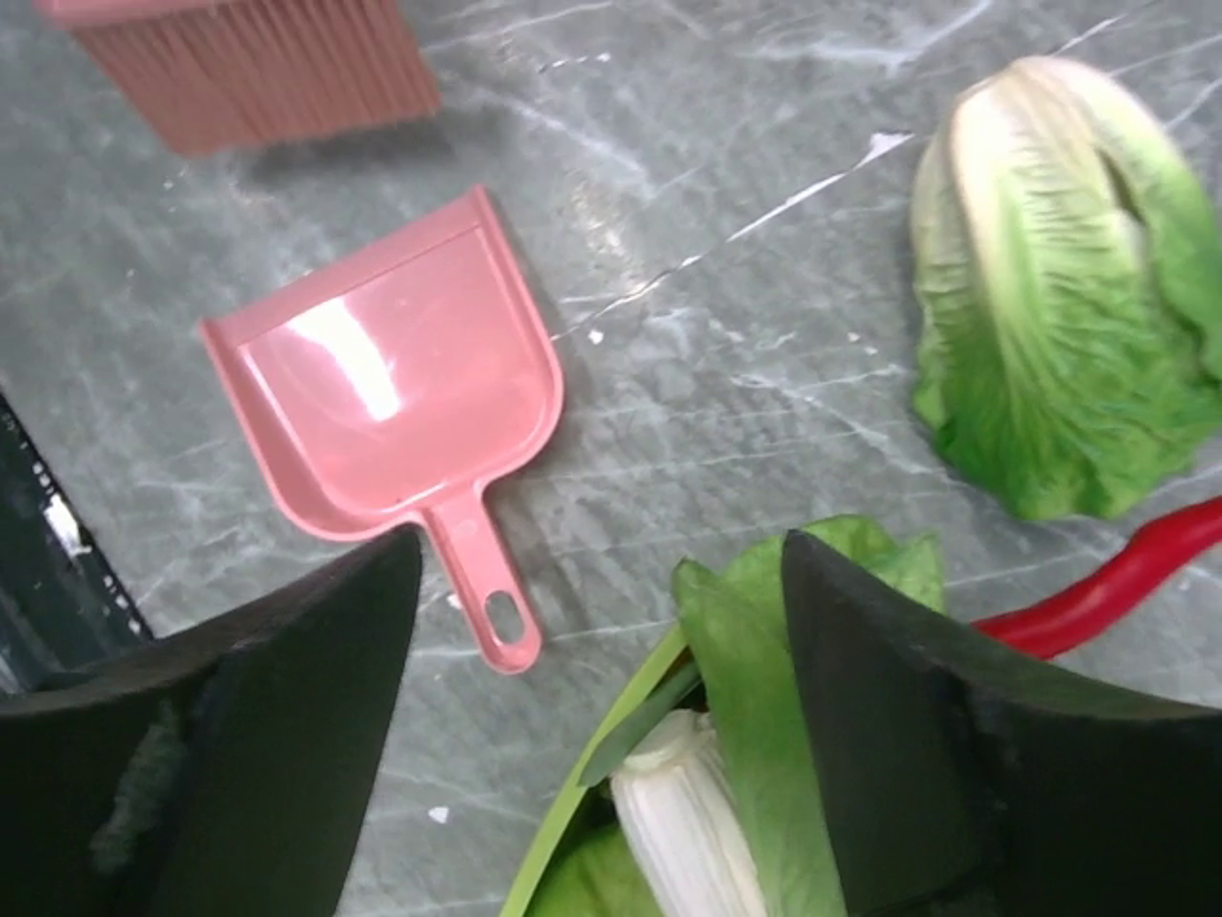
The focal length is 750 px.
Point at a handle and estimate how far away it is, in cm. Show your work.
Location: (461, 526)
Edges: (447, 499), (523, 670)
Size in pixels = √((523 - 447)² + (670 - 499)²) = 187 px
Real size ≈ 8.0 cm
Depth = focal length × real size / size in pixels = 750 × 8.0 / 187 = 32.1 cm
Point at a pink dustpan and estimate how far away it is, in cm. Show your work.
Location: (392, 381)
Edges: (342, 261), (524, 667)
Size in pixels = √((524 - 342)² + (667 - 261)²) = 445 px
Real size ≈ 20.3 cm
Depth = focal length × real size / size in pixels = 750 × 20.3 / 445 = 34.2 cm
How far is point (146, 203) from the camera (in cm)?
34.4
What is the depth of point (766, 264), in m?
0.352
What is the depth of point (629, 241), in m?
0.350
